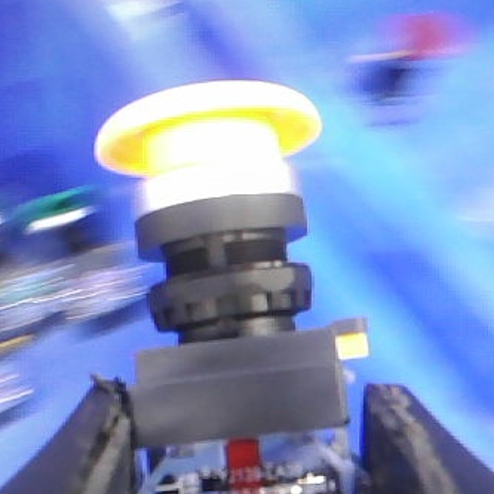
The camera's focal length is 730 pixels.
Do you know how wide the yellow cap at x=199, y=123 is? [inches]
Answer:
0.5 inches
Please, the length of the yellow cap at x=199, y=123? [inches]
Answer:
1.5 inches
